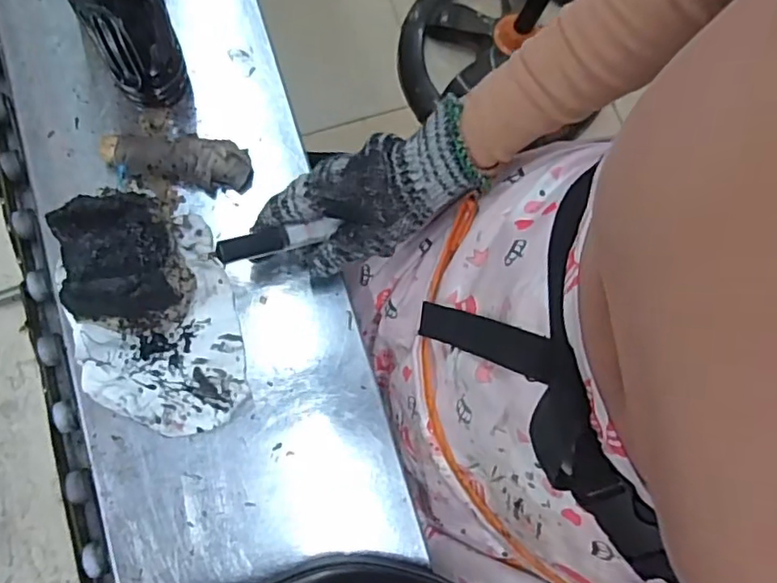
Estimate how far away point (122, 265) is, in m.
0.39
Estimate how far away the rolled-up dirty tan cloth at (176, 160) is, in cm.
48.6
